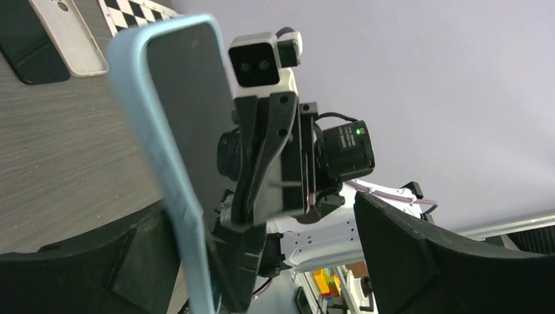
- Give me the side offset to the light blue phone case at (127, 73), measured from the fingertips.
- 41 millimeters to the left
